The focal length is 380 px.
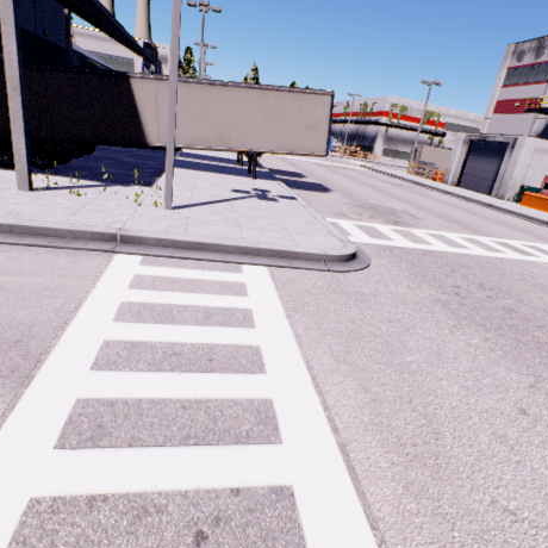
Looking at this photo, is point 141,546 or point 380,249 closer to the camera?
point 141,546

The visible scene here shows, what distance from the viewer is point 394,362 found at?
5.02 metres

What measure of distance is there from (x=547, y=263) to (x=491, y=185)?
23.6 meters

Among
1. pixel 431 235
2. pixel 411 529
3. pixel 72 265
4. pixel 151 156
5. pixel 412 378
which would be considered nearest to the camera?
pixel 411 529

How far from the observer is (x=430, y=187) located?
1289 inches

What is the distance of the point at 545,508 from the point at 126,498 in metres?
3.43

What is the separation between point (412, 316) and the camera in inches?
258

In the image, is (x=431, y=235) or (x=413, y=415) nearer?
(x=413, y=415)

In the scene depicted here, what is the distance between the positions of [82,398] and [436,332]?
5.07 metres

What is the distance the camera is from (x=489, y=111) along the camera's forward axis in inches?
1727

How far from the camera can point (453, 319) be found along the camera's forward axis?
667cm

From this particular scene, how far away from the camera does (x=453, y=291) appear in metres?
8.14

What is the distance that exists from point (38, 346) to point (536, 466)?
5307mm

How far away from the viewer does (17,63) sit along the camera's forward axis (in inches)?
338

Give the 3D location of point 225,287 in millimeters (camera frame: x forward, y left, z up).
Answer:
(6538, 813, -240)

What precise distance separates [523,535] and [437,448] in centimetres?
91

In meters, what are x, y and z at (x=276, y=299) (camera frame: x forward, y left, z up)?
(6.38, -0.06, -0.43)

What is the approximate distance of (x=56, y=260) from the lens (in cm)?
655

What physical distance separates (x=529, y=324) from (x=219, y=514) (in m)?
6.78

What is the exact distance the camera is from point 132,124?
16.7 meters

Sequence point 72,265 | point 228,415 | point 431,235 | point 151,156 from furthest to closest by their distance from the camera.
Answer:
1. point 151,156
2. point 431,235
3. point 72,265
4. point 228,415

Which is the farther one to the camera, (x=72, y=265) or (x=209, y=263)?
(x=209, y=263)

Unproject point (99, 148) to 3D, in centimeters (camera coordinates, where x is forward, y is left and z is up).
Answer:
(2828, 1257, 906)
